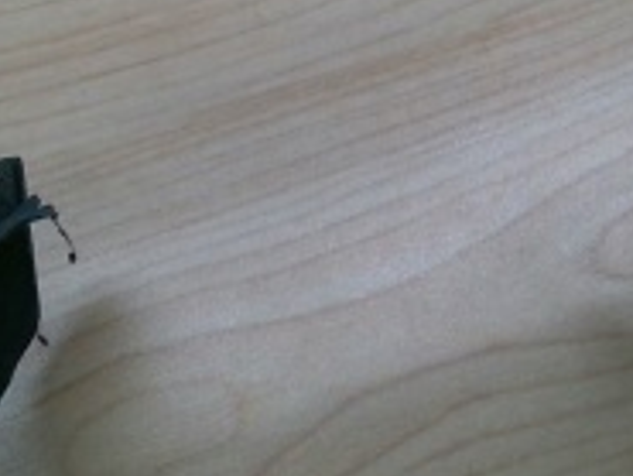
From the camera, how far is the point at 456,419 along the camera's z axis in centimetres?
10.2

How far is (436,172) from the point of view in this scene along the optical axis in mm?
116

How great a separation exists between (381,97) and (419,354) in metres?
0.043

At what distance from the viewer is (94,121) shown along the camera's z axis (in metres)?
0.120

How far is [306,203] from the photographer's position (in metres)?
0.114

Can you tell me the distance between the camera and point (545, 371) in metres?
0.104

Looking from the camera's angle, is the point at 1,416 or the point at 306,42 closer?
the point at 1,416

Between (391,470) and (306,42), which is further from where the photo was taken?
(306,42)

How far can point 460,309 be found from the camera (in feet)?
0.353

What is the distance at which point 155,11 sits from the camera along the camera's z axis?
0.129 metres

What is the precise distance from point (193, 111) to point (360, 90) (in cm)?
2.8

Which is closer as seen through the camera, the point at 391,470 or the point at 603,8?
the point at 391,470

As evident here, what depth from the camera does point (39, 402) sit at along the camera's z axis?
102 millimetres

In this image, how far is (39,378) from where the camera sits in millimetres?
104

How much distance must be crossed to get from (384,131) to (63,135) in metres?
0.052

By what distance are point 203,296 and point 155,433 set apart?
0.020 meters

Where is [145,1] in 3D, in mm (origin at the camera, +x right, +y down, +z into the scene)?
(-31, -42, 130)

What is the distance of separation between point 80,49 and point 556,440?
0.097 meters

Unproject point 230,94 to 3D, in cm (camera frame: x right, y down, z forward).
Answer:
(-1.4, -2.4, 12.2)

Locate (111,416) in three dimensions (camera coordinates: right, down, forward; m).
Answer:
(-0.028, 0.024, 0.102)

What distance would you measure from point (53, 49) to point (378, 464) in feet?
0.283
